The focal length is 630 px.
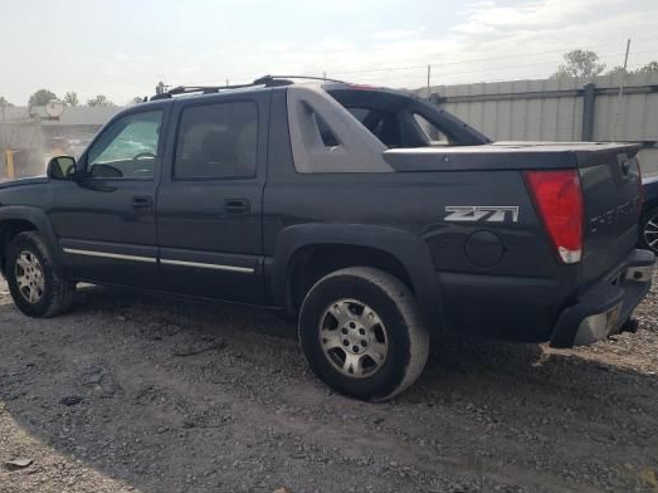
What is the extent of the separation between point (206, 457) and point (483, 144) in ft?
11.1

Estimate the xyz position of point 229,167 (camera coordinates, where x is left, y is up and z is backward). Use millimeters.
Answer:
(679, 536, -4276)

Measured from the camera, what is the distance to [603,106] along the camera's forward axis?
490 inches

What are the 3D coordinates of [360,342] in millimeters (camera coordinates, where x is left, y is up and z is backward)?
(-188, -576, -3741)

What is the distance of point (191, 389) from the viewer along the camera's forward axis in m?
4.07

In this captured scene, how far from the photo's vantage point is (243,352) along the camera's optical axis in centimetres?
473

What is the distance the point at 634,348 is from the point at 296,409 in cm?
261

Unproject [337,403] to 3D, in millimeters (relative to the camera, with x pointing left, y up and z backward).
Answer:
(-54, -961, -3820)

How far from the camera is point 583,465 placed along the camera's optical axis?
308cm

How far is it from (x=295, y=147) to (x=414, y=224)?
1.00 m

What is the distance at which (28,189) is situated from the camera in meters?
5.58

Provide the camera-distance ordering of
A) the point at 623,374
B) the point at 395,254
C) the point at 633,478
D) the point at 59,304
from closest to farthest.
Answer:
the point at 633,478, the point at 395,254, the point at 623,374, the point at 59,304

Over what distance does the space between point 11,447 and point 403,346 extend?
7.29 ft

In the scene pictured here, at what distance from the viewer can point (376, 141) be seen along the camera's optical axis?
3.66 meters

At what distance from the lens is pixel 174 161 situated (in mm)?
4576

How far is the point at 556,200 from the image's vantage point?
10.0 feet

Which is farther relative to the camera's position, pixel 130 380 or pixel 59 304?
pixel 59 304

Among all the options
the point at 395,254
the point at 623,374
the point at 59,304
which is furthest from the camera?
the point at 59,304

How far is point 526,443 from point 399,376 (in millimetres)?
759

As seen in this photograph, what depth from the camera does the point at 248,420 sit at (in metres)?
3.62

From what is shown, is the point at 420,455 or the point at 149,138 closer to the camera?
the point at 420,455

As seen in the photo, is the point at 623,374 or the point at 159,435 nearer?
the point at 159,435

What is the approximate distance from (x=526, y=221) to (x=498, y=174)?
0.27 meters
